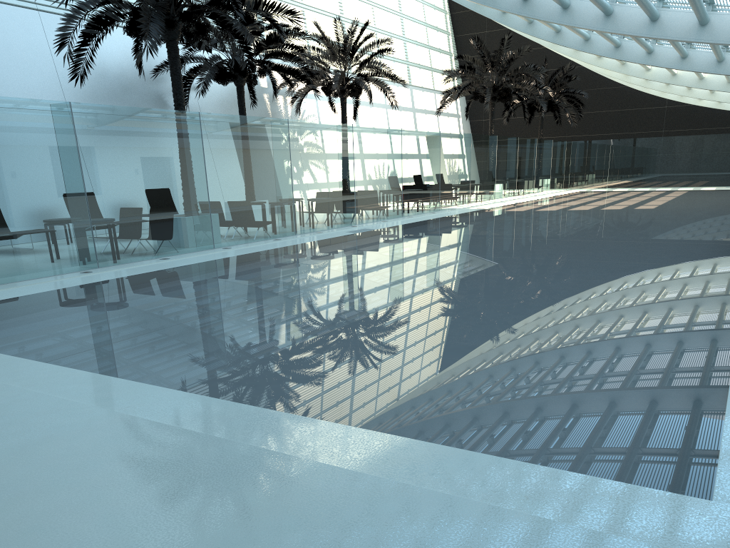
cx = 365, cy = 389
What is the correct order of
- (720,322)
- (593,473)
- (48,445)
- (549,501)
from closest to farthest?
(549,501), (593,473), (48,445), (720,322)

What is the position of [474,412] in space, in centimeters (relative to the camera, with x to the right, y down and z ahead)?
(71, 15, 405)

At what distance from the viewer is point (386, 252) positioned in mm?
12046

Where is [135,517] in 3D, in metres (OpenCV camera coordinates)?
(-1.05, 0.59, 2.85)

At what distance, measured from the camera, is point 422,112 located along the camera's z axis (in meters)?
34.5

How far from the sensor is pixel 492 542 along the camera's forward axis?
2.57 meters

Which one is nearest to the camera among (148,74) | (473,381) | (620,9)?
(473,381)

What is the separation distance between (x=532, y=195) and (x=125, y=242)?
24.6 metres

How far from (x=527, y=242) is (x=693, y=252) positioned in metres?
3.25

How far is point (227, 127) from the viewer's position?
12.9 metres

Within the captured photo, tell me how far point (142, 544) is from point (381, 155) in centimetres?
1745

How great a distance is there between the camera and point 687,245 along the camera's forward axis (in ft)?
37.8

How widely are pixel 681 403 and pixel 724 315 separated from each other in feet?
9.41

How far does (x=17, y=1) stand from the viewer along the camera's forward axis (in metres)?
15.9

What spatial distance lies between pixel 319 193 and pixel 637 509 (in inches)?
569

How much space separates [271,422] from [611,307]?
4501 millimetres

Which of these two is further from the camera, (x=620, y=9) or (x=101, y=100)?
(x=101, y=100)

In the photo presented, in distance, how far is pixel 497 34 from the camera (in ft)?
123

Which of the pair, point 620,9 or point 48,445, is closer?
point 48,445

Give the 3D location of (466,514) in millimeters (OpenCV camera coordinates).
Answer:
(456, 558, 2790)

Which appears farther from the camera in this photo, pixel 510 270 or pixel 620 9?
pixel 620 9

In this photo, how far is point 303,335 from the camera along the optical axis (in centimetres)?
613

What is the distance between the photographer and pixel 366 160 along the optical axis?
57.8 ft
